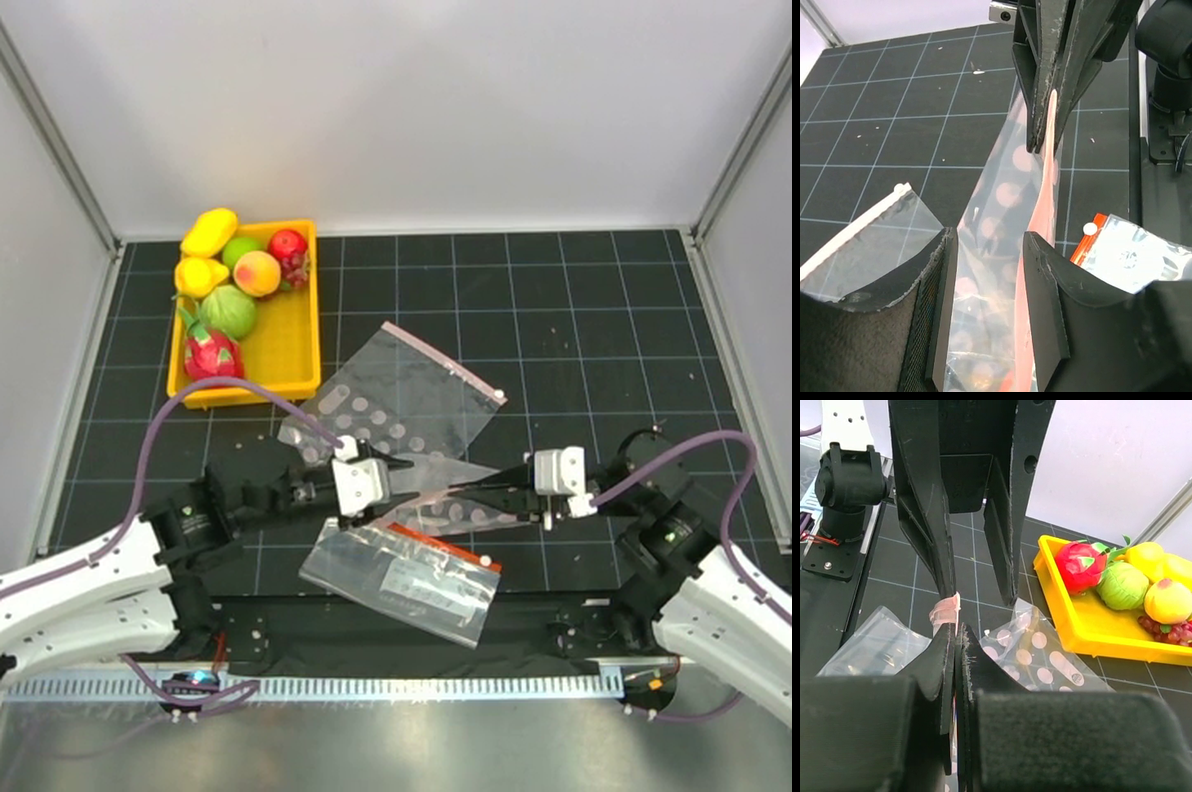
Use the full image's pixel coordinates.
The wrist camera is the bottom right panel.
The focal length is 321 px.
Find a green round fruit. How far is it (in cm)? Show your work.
Position in the image: (1122, 586)
Edge pixels: (1114, 609), (1132, 566)
Apparent size = sqrt((1132 - 1114)^2 + (609 - 566)^2) = 47 px
True size ≈ 9.0 cm
Depth = focal length * true size / apparent size = 321 * 9.0 / 47 = 61.5 cm
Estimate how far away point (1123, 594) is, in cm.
59.2
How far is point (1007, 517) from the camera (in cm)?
18.0
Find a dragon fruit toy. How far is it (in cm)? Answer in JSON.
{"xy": [1079, 562], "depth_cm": 55.9}
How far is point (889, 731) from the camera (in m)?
0.040
